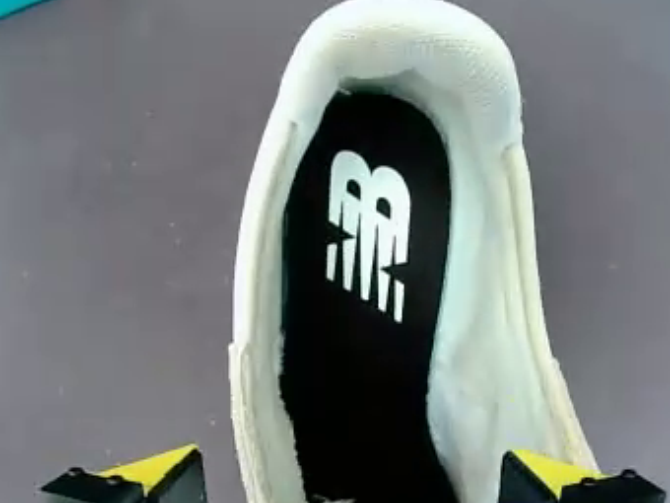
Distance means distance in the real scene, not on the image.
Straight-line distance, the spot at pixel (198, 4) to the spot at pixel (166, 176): 92 mm.
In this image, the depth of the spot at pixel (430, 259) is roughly 144 mm.
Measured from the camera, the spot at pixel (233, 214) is 187 mm away.
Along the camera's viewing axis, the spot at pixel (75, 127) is 189 mm out.
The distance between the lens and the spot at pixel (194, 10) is 180 mm.
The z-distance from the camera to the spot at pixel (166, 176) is 188 mm.
